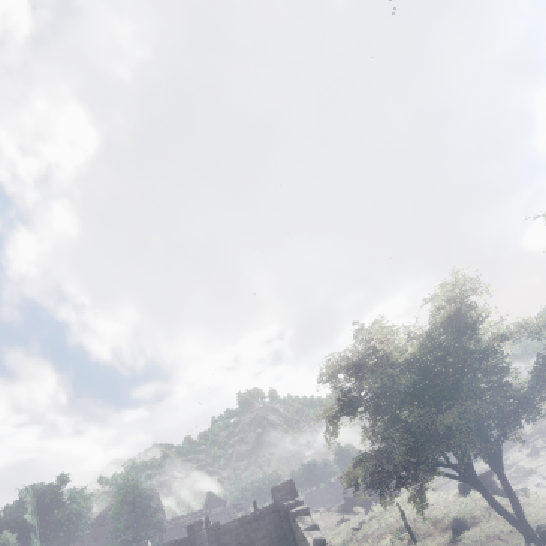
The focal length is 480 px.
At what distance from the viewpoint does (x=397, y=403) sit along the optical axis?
16607mm

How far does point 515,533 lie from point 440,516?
20.3 ft

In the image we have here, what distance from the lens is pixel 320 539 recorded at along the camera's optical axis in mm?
19502

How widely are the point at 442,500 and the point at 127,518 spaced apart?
87.5 ft

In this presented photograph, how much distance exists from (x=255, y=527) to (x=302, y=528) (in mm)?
6108

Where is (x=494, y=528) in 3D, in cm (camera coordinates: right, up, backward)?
(942, -1093, -1967)

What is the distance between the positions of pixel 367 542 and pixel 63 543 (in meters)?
41.7

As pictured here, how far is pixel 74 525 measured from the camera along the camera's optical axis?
54.2 meters

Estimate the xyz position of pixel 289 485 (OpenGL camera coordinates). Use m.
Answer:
(0.98, -12.14, -26.68)

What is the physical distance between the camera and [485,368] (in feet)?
60.6

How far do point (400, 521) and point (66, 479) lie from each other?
4490 cm

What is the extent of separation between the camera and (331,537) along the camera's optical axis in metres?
34.5

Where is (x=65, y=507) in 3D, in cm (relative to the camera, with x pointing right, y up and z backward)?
(-2393, -2740, -5514)

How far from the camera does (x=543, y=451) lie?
6536 centimetres

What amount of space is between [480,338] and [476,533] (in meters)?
10.2

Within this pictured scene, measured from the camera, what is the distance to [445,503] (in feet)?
87.0

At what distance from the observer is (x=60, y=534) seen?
53.5 m

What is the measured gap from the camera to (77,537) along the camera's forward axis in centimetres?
5359
